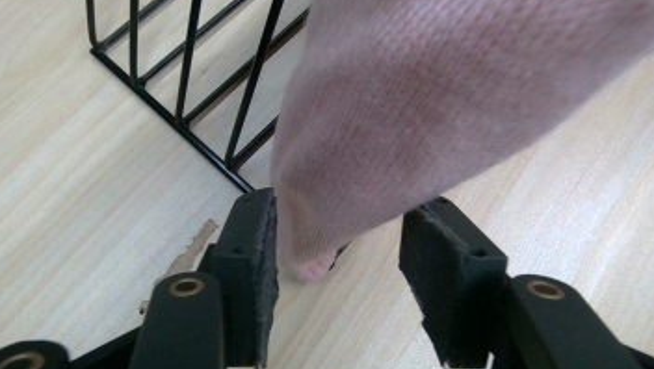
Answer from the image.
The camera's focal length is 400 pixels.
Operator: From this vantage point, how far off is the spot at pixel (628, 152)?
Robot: 21.1 centimeters
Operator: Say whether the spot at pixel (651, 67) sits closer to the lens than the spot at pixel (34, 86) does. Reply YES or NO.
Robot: NO
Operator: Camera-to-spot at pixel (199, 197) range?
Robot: 18.5 centimeters
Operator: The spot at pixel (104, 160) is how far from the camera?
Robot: 18.8 centimeters
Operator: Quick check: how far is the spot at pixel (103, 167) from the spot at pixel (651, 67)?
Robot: 29.0 centimeters
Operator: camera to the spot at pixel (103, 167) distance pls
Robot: 18.6 centimeters
